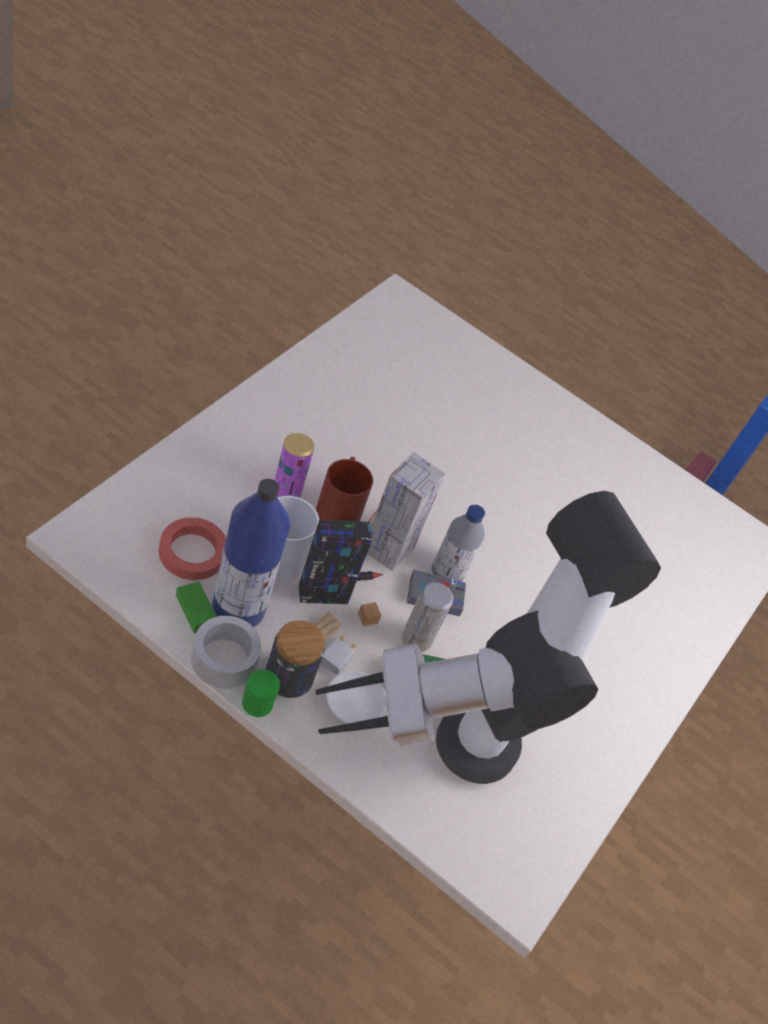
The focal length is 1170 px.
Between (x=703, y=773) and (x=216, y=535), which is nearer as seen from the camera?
(x=216, y=535)

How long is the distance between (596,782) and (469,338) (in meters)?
1.004

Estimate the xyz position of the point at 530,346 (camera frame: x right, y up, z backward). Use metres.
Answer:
(0.462, 0.522, -3.700)

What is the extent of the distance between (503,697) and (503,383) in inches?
42.79

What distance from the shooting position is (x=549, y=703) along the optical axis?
1394mm

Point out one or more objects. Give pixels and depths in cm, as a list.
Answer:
- bowl [357, 699]: 184.6 cm
- bottle [460, 544]: 194.9 cm

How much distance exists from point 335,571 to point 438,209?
2.456 meters

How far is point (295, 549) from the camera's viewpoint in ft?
6.215

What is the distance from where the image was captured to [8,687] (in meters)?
2.569

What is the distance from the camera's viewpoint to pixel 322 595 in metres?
1.928

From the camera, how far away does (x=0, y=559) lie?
276.6 centimetres

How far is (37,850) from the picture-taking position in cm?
236.4

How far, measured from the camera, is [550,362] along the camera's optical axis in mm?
3675

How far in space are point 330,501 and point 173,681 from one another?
34.63 inches

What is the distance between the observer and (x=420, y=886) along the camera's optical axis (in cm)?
250.6

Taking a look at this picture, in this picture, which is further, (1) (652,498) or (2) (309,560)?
(1) (652,498)

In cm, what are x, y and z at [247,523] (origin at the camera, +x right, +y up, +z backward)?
(-19.7, -1.7, -169.5)

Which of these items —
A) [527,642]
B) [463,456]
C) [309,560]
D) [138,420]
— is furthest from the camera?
[138,420]
